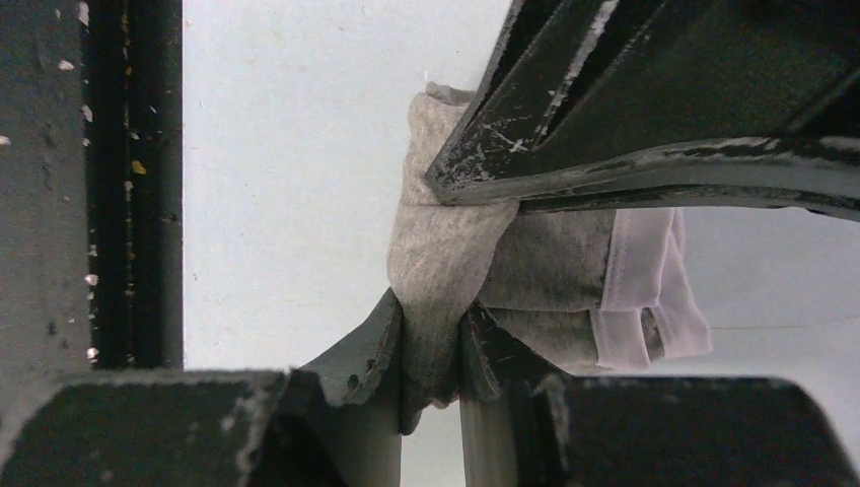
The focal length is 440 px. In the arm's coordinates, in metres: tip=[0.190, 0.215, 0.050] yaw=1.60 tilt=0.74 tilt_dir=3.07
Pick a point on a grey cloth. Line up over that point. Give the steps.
Grey cloth: pixel (523, 263)
Spot straight below the gripper: (424, 271)
Error right in the picture: about 0.035 m
Error up in the picture: about 0.008 m
Picture right, in the arm's axes = (cos(yaw), sin(yaw)) = (cos(1.60), sin(1.60)) = (-0.029, 1.000)
Picture up, in the arm's axes = (-sin(yaw), cos(yaw)) = (-1.000, -0.029)
Move = error right * picture right + error up * picture up = 0.035 * (-0.029, 1.000) + 0.008 * (-1.000, -0.029) = (-0.009, 0.035) m
Target = tip + move = (0.190, 0.215) + (-0.009, 0.035) = (0.181, 0.250) m
Distance to move = sqrt((-0.009)^2 + 0.035^2) = 0.036 m
Lined up before moving (within 0.02 m)? 0.036 >= 0.02, so no
